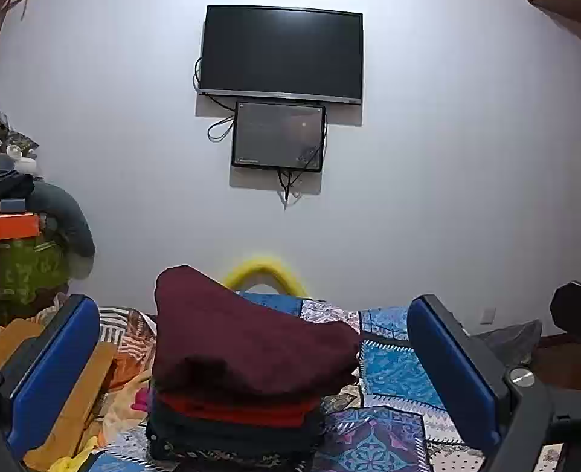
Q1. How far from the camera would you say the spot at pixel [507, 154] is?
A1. About 167.9 centimeters from the camera.

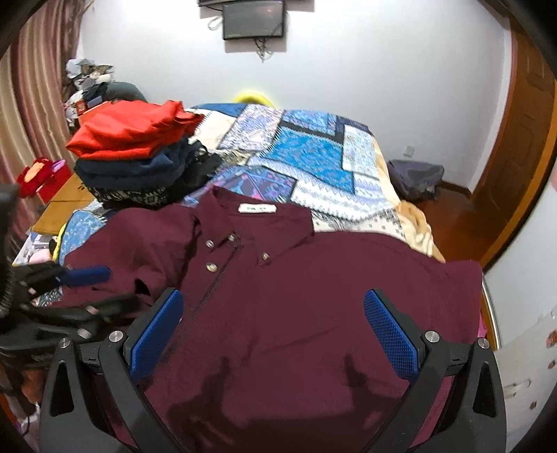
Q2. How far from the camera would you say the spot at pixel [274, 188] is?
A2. About 43.4 centimeters from the camera.

